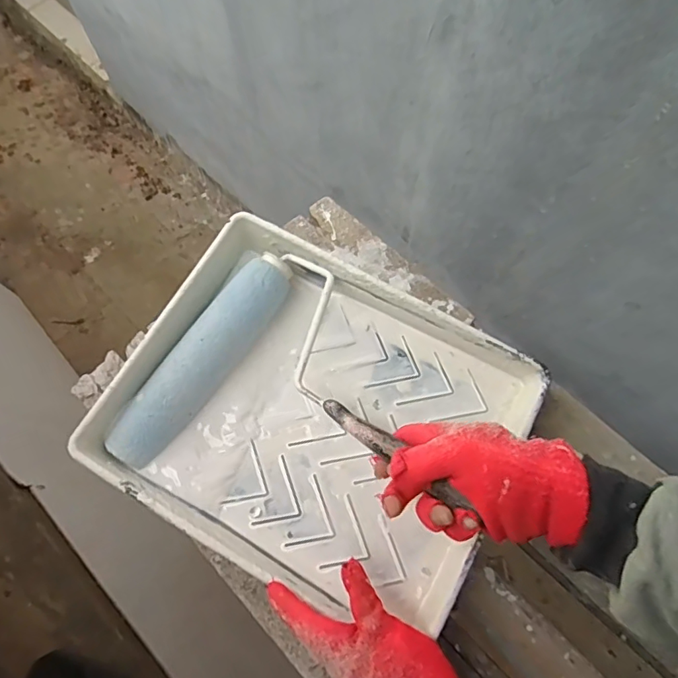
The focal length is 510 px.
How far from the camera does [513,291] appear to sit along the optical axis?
0.906 m

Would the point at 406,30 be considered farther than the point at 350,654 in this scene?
Yes

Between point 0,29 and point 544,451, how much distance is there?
2758 mm

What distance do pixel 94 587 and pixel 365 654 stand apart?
0.717m

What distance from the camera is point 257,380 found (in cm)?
51.9

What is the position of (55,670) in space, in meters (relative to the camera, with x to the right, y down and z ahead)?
(-0.445, 0.521, 0.799)

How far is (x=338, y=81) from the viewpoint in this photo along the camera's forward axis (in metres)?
0.853

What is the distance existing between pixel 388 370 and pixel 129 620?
0.740 m

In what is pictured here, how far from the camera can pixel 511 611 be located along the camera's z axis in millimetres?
467

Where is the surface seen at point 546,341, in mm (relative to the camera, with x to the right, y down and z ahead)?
(390, 6, 955)

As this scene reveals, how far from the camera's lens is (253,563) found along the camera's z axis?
416 mm

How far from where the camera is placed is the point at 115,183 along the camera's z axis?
73.60 inches

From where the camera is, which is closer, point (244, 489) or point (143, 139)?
point (244, 489)

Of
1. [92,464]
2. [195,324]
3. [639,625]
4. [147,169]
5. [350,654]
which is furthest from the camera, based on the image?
[147,169]

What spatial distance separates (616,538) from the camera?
310 mm

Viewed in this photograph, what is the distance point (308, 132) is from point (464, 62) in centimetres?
47.2

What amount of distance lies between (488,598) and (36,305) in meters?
1.709

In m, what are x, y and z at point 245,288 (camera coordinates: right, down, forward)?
(-0.092, -0.050, 0.498)

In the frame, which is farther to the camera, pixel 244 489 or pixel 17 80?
pixel 17 80

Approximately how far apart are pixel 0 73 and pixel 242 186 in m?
1.278

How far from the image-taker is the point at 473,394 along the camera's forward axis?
494 millimetres

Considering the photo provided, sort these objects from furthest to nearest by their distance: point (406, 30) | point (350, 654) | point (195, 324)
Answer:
1. point (406, 30)
2. point (195, 324)
3. point (350, 654)

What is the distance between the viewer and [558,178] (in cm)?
64.9
